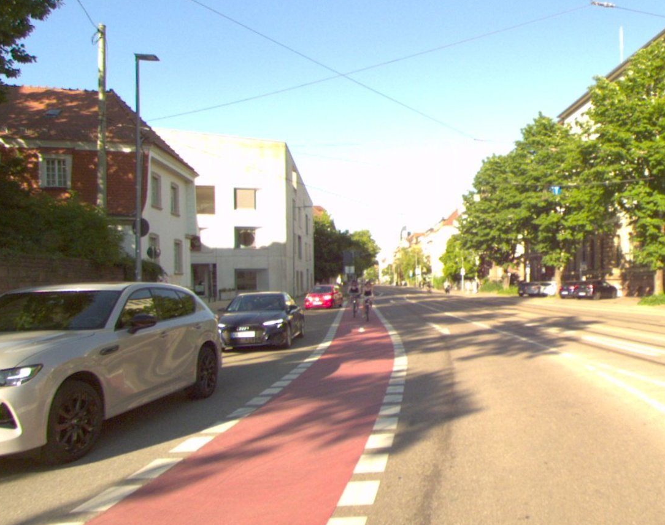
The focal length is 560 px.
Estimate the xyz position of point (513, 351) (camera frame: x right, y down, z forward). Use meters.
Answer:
(4.21, 2.05, 12.20)

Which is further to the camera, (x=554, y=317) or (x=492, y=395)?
(x=554, y=317)

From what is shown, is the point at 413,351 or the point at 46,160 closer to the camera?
the point at 413,351

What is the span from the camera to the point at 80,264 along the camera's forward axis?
2144 cm

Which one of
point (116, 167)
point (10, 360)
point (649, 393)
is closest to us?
point (10, 360)

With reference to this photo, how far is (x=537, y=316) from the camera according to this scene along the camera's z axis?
23.1 m

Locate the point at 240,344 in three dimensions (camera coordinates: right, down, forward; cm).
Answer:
(-185, 192, 1399)

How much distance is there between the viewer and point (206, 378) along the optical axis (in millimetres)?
8747

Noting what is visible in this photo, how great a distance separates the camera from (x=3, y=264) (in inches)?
683

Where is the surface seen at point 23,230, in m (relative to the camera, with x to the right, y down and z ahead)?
(-8.08, -0.82, 19.06)

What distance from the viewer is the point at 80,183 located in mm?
29367

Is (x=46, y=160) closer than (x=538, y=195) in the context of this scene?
Yes

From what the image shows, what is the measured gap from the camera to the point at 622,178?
26.2 m

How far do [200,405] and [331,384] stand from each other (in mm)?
2155

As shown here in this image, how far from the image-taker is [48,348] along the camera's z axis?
6.50 meters

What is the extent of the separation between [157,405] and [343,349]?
743 cm

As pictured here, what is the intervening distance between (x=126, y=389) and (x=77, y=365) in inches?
33.0

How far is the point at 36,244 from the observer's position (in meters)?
22.2

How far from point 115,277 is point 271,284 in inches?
1088

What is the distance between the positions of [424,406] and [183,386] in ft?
10.2

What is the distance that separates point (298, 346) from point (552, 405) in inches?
383

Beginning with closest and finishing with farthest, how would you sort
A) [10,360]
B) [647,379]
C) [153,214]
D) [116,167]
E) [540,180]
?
[10,360], [647,379], [116,167], [153,214], [540,180]

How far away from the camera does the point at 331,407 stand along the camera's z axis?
7981 mm
